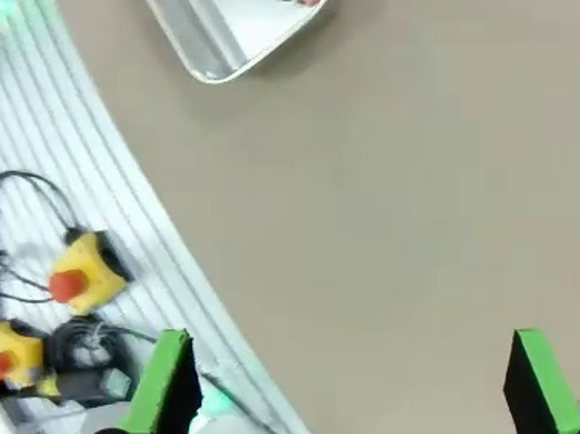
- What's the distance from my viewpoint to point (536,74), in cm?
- 37.3 centimeters
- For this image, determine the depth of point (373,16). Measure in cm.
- 40.8 centimeters
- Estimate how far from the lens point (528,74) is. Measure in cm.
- 37.5 centimeters
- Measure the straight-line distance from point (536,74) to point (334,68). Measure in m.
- 0.155 meters
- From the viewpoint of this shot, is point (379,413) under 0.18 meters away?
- nope
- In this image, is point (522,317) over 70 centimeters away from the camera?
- nope
